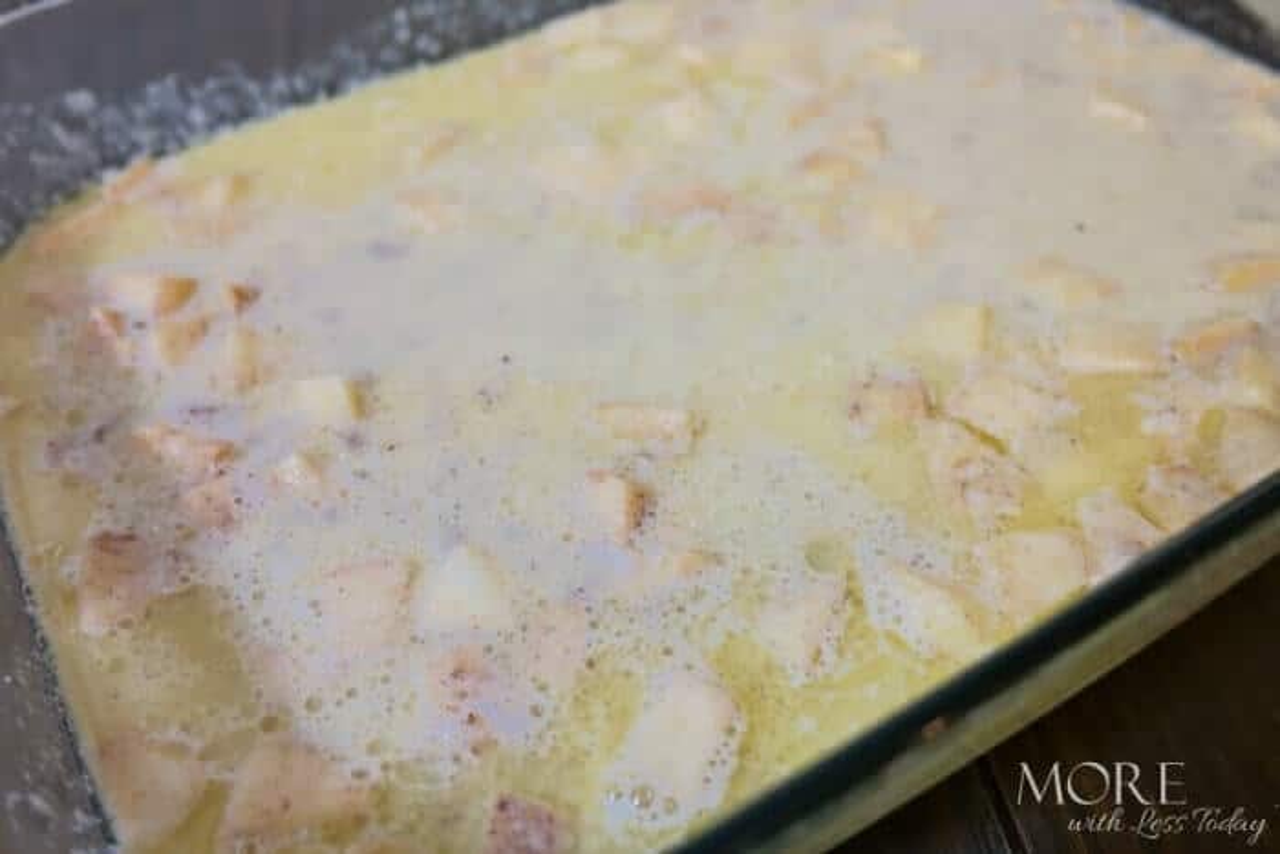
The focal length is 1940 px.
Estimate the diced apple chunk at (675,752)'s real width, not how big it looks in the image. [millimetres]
approximately 16 mm
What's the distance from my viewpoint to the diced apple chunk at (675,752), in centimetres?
approximately 28.9 cm
